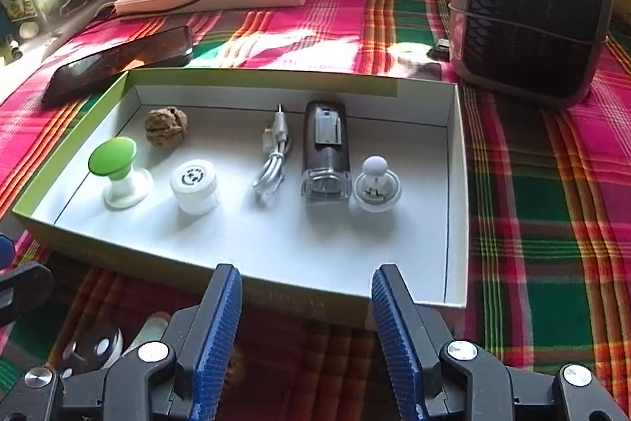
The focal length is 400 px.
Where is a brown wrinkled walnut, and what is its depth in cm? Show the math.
Position in the image: (163, 125)
Edge pixels: (166, 107), (166, 147)
Size in the image = 147 - 107 = 40 px
Physical size ≈ 2.6 cm
Depth = focal length * physical size / size in the image = 400 * 2.6 / 40 = 26.0 cm
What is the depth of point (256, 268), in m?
0.194
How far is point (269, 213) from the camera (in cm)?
21.7
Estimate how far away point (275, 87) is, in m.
0.261
